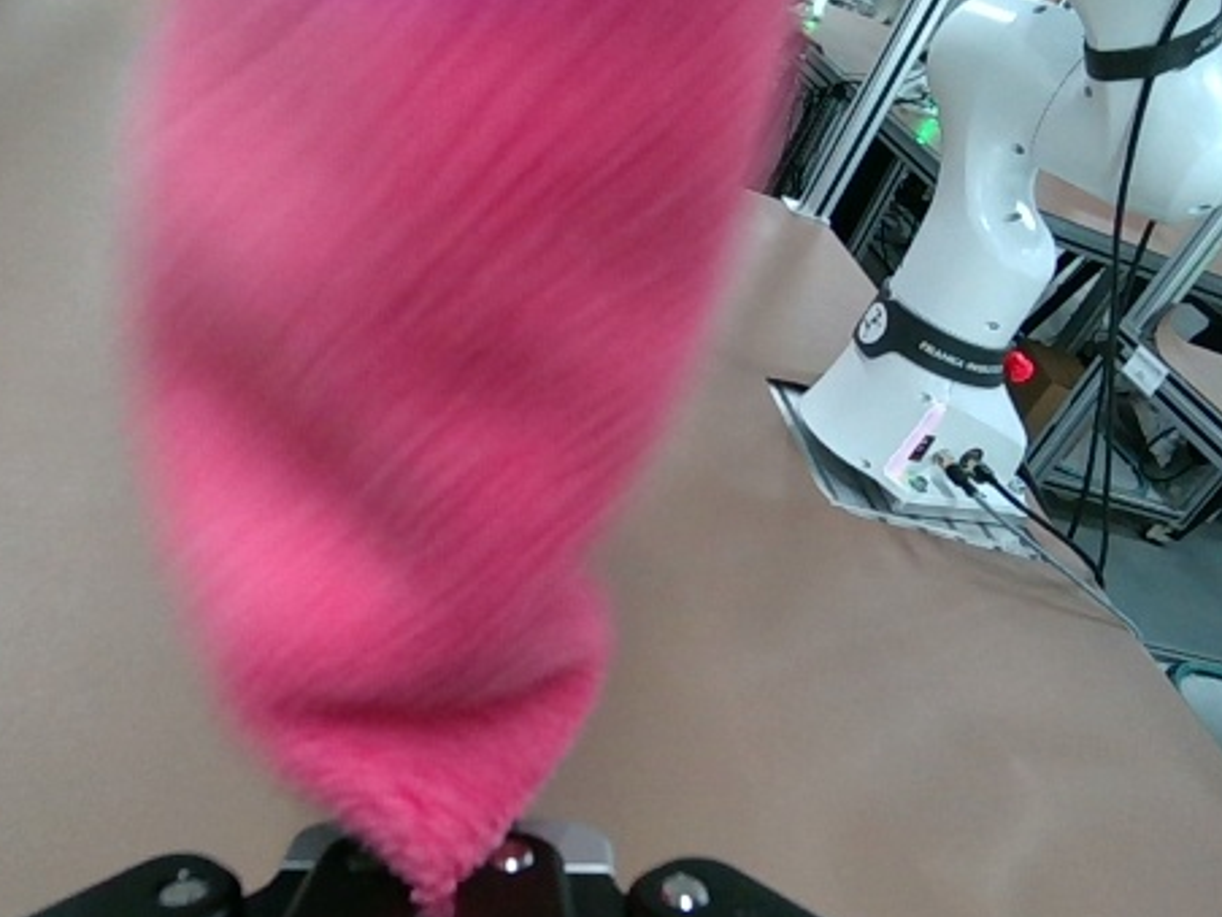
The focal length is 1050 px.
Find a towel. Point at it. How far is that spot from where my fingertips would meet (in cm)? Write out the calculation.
Where the fingertips would meet: pixel (464, 776), depth ~ 16.4 cm
Towel: pixel (463, 104), depth ~ 10.5 cm
Ahead = object depth - fingertip depth = 10.5 - 16.4 = -5.9 cm
Right of the fingertips ~ 0.4 cm
Down from the fingertips ~ -9.0 cm
Distance = sqrt(ahead**2 + right**2 + down**2) = sqrt((-5.9)**2 + 0.4**2 + (-9.0)**2) = 10.8 cm
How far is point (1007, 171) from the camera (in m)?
0.839
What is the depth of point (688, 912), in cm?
10.6
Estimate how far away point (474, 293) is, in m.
0.112
